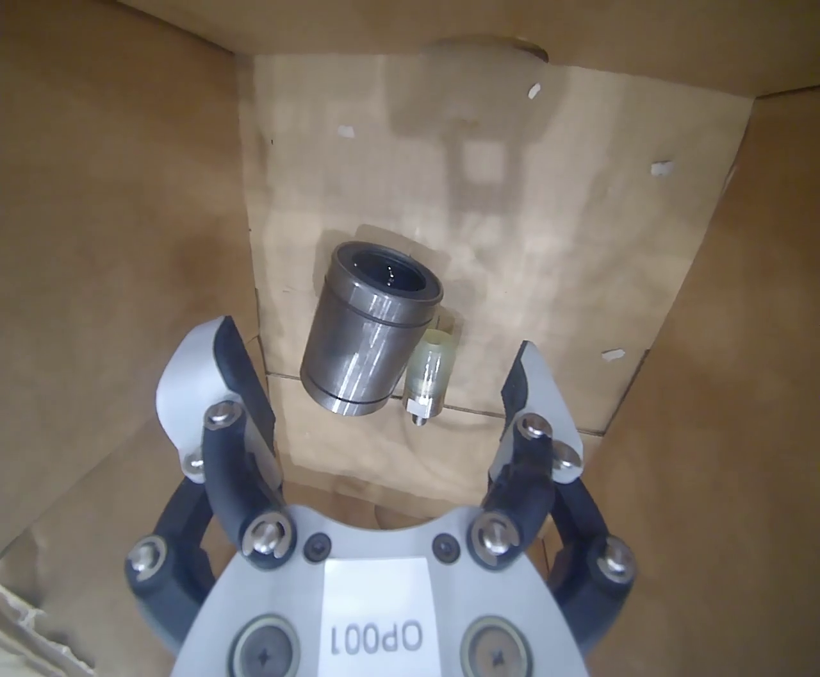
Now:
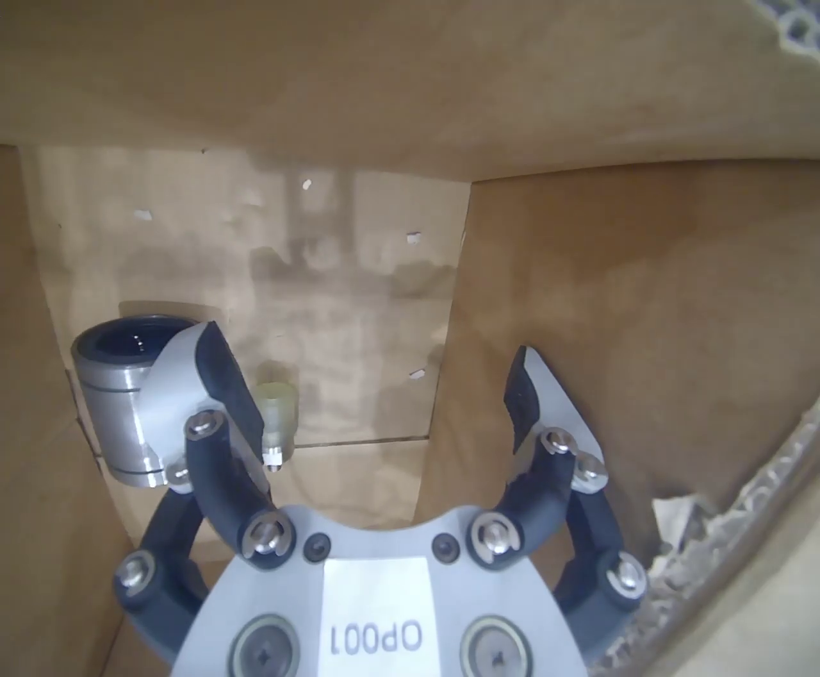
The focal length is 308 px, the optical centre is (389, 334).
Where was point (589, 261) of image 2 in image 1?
out of view
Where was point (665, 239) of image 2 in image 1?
out of view
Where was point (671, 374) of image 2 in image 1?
out of view
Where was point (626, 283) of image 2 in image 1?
out of view
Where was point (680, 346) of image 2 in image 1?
out of view
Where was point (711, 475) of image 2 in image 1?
out of view
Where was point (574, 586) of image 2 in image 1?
on the gripper
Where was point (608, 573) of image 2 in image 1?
on the gripper
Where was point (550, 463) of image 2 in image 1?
on the gripper
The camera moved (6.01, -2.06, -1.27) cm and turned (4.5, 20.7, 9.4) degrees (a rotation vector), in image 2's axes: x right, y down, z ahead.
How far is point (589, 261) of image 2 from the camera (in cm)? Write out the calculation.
Match in image 1: out of view, so can't triangulate
Depth by eye ≈ 10.2 cm
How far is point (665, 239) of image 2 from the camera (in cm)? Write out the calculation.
Match in image 1: out of view, so can't triangulate
Depth by eye ≈ 7.8 cm
